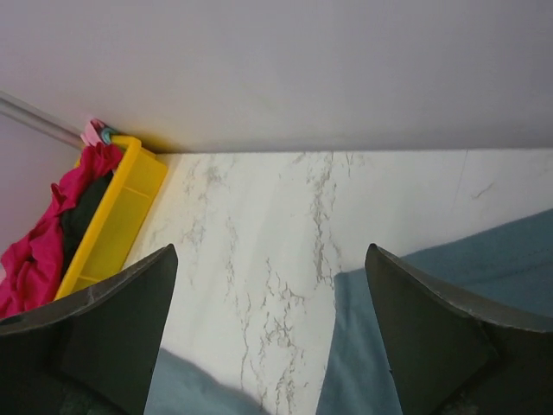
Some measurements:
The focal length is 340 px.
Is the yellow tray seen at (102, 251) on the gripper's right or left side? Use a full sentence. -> To center on the yellow tray seen at (102, 251), the arm must translate left.
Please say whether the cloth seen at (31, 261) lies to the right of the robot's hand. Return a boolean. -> False
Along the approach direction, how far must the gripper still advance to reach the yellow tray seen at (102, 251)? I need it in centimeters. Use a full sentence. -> Depth-wise, along the approach, the yellow tray seen at (102, 251) lies in front of the fingers by 15.4 cm.
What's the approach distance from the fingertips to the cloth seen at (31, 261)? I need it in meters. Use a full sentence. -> For the fingertips to be even with the cloth seen at (31, 261), the arm must advance 0.157 m.
